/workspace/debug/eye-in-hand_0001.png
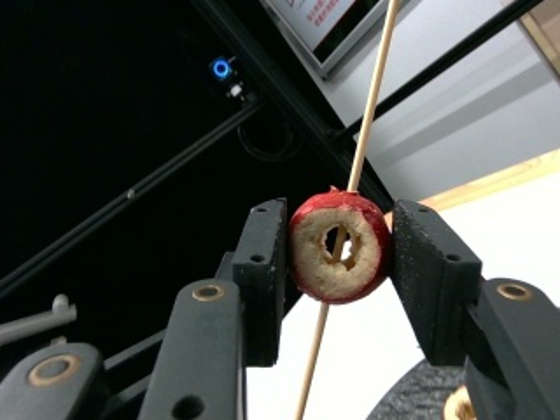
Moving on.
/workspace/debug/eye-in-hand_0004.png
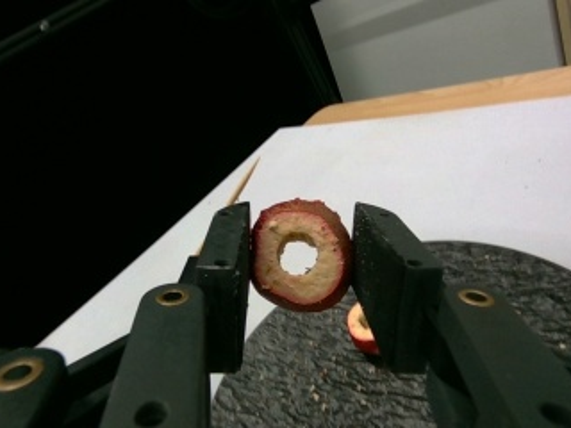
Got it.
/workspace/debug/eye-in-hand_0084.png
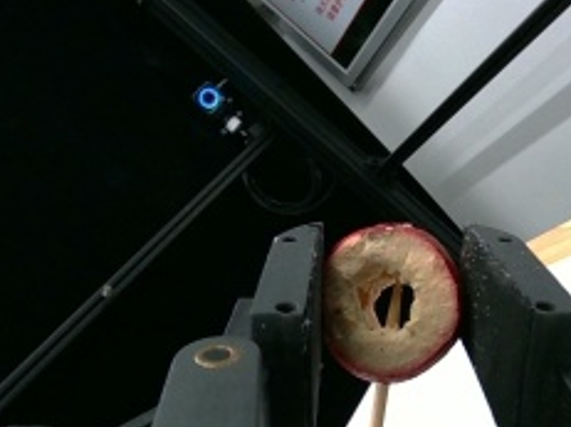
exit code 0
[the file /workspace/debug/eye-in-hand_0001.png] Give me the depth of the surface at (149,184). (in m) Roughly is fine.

1.2 meters

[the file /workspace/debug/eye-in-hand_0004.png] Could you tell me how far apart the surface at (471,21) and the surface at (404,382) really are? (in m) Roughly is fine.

1.4 meters

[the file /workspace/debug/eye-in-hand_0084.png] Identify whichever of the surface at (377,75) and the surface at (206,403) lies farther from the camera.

The surface at (377,75)

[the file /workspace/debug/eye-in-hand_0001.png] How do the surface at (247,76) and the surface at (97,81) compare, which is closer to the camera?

The surface at (97,81)

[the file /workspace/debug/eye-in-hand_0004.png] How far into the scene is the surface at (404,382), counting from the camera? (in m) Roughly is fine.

0.2 meters

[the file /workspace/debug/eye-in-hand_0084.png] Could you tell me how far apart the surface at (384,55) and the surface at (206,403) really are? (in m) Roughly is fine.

1.6 meters

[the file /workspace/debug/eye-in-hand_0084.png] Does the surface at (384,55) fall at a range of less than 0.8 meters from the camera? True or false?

False

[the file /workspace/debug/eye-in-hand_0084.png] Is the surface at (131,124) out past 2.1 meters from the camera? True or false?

False

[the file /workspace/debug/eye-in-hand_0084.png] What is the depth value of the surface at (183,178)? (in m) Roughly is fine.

1.5 meters

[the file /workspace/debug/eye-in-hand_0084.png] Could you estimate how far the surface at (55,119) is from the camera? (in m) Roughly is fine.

1.4 meters

